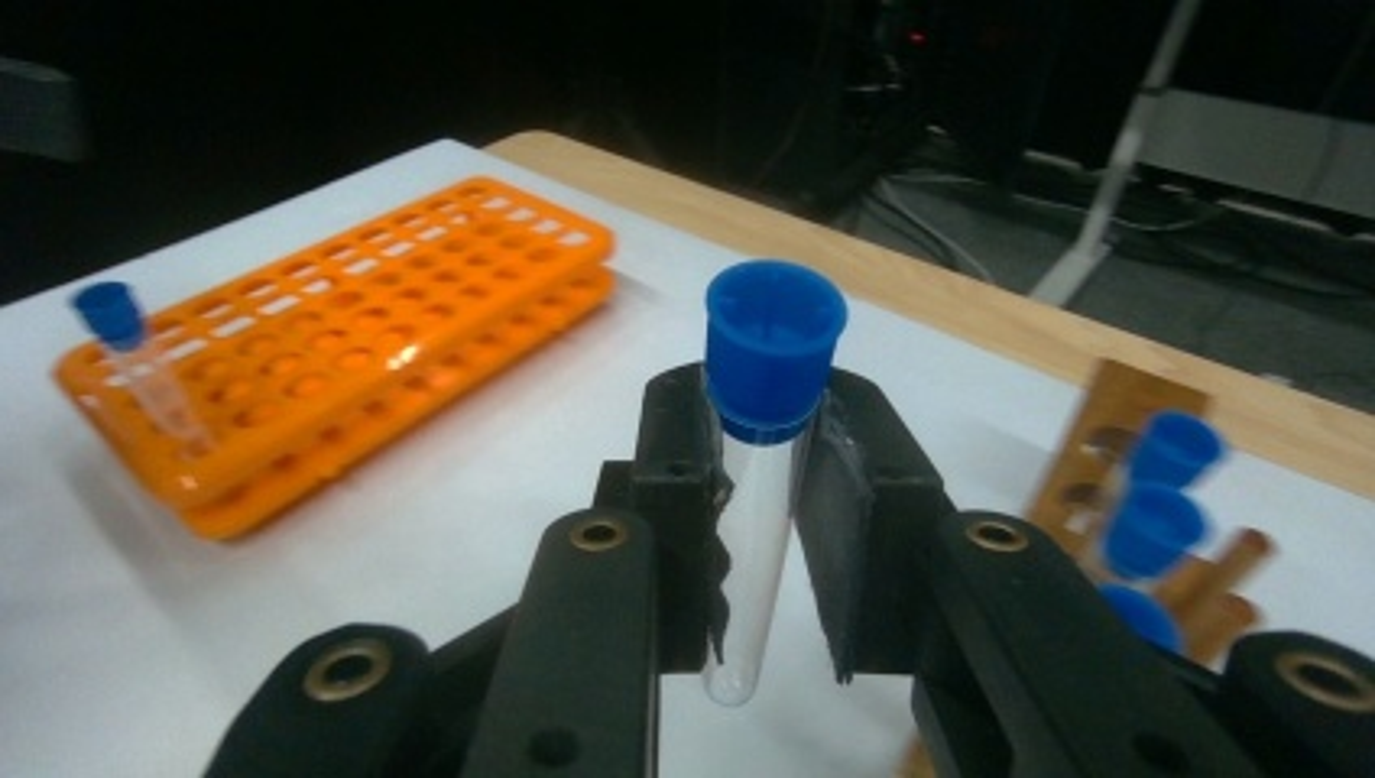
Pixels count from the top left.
Question: To separate the blue-capped tube @ (108,306) from the blue cap @ (776,306) by inserting the gripper between them, on which side of the blue-capped tube @ (108,306) does it enter in the image, right or left?
Answer: right

Question: If I poke the left side of the blue cap @ (776,306), as seen in the image, does it move closer to the blue-capped tube @ (108,306)?
Answer: no

Question: Judging sizes from this photo as if everything were the same distance away, would you overestimate or underestimate the size of the blue cap @ (776,306) relative to the blue-capped tube @ (108,306)?
Answer: overestimate

